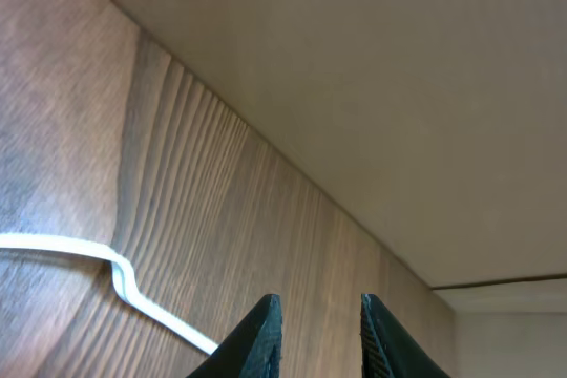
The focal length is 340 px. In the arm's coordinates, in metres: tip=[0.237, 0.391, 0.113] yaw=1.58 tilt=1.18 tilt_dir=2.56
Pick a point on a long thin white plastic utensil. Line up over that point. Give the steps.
Long thin white plastic utensil: at (51, 243)
Spot straight below the gripper: (109, 321)
Offset right in the image ~ -0.035 m
Offset up in the image ~ 0.030 m
Image right, in the arm's axes = (cos(yaw), sin(yaw)) = (cos(1.58), sin(1.58)) = (-0.009, 1.000)
Image up, in the arm's axes = (-sin(yaw), cos(yaw)) = (-1.000, -0.009)
Move = offset right * image right + offset up * image up = -0.035 * (-0.009, 1.000) + 0.030 * (-1.000, -0.009) = (-0.030, -0.035) m
New position = tip + move = (0.237, 0.391) + (-0.030, -0.035) = (0.207, 0.356) m
Length of the move = sqrt((-0.030)**2 + (-0.035)**2) = 0.046 m
Lined up to begin with (within 0.02 m)? 0.046 >= 0.02, so no
